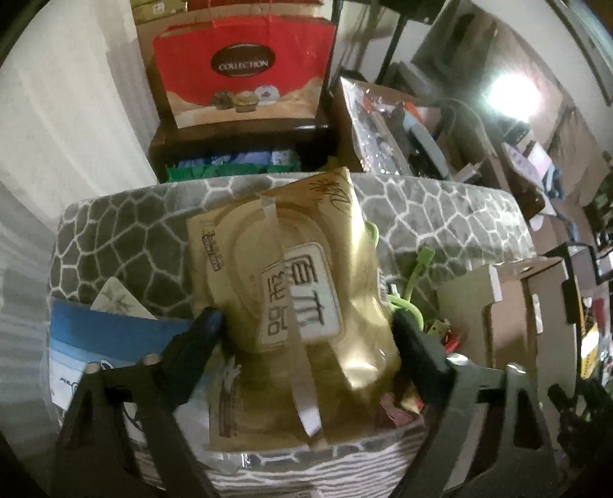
(1) Which is closer to the camera if you compare the gray patterned blanket at pixel [127, 238] and the spot at [374, 157]?
Solution: gray patterned blanket at pixel [127, 238]
(2) Of the two, the spot at [356, 421] and the spot at [467, 213], which is closest to the camera?
Solution: spot at [356, 421]
